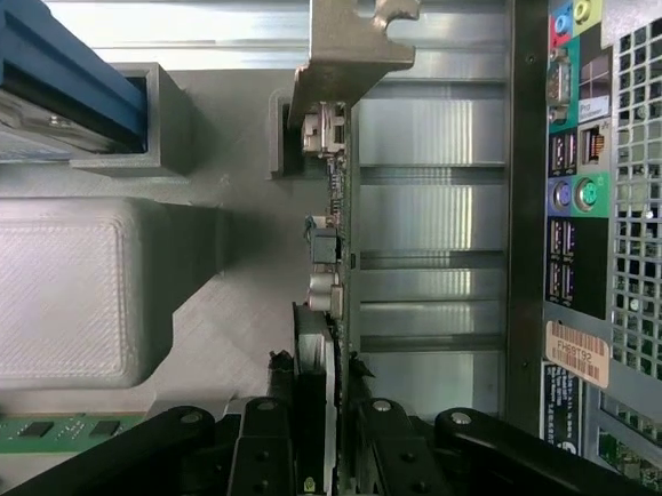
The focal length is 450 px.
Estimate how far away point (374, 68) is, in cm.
8.5
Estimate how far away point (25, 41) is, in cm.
9.2
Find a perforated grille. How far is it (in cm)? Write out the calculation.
Position in the image: (637, 199)
Edge pixels: (636, 30), (636, 369)
Size in the image = 369 - 30 = 339 px
Physical size: about 11.1 cm
Distance from the camera = focal length * physical size / size in the image = 450 * 11.1 / 339 = 14.7 cm
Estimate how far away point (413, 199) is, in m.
0.210
